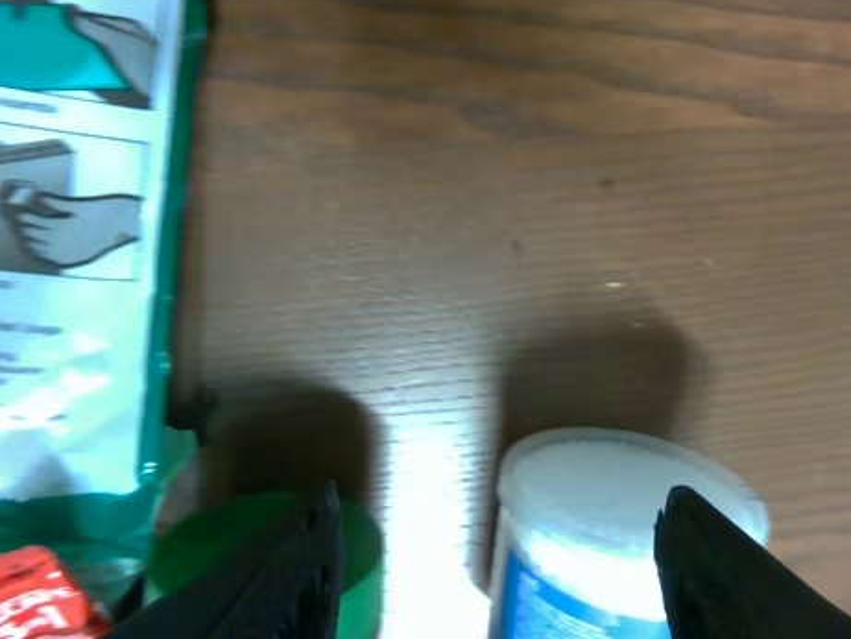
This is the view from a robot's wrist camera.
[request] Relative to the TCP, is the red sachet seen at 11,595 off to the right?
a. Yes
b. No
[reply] b
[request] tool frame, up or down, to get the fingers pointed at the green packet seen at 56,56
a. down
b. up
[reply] b
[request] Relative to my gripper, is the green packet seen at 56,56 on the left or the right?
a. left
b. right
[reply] a
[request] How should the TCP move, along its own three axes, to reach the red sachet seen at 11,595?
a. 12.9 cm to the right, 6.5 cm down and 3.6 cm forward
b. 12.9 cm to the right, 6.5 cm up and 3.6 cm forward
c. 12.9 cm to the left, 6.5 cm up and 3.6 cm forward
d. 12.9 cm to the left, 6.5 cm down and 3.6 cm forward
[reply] d
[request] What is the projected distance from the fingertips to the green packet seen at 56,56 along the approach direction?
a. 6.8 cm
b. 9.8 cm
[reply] b
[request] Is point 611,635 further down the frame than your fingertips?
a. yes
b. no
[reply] a
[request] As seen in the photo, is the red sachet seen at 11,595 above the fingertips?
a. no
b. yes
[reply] a
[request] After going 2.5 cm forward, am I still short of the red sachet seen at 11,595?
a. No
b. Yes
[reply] b
